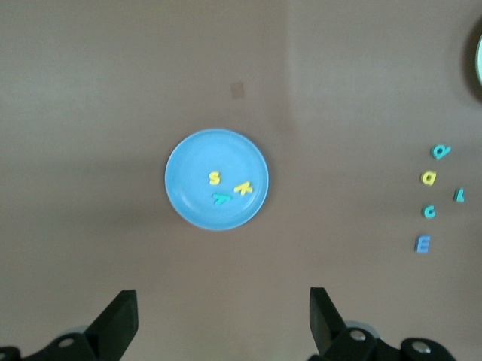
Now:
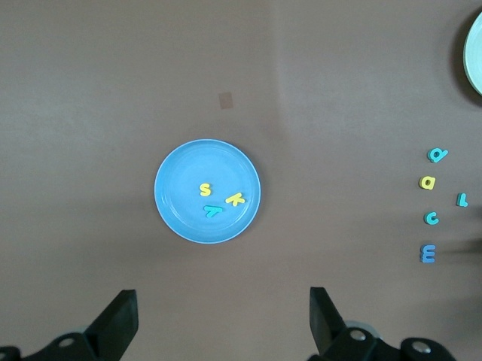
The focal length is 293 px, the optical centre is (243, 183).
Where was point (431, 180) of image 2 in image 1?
[432, 176]
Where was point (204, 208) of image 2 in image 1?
[213, 196]
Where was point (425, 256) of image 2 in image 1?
[420, 247]
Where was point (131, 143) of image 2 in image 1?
[142, 129]
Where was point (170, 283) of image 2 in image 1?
[178, 265]
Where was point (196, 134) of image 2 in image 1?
[206, 123]
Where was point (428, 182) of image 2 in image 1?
[429, 177]
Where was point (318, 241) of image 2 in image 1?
[320, 230]
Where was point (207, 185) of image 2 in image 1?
[216, 174]
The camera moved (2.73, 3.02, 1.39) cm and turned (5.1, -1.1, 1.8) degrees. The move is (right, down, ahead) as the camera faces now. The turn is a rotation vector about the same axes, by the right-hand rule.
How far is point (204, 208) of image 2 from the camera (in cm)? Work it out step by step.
In image 1: (213, 196)
Lens distortion: small
Corrected for the turn = (213, 196) rotated by (-5.1, 1.1, -1.8) degrees = (219, 223)
Parallax in x = 219 - 204 = 15 px
Pixels from centre = 219 - 243 = -24 px
Depth = (focal length × move right - pixels from centre × move ahead) / parallax = (293 × 2.73 - (-24) × 1.39) / 15 = (799.89 - (-33.36)) / 15 = 833.25 / 15 = 55.5 cm
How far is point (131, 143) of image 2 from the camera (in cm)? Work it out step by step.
In image 1: (142, 129)
Lens distortion: small
Corrected for the turn = (142, 129) rotated by (-5.1, 1.1, -1.8) degrees = (148, 159)
Parallax in x = 148 - 131 = 17 px
Pixels from centre = 148 - 243 = -95 px
Depth = (focal length × move right - pixels from centre × move ahead) / parallax = (293 × 2.73 - (-95) × 1.39) / 17 = (799.89 - (-132.05)) / 17 = 931.94 / 17 = 54.8 cm
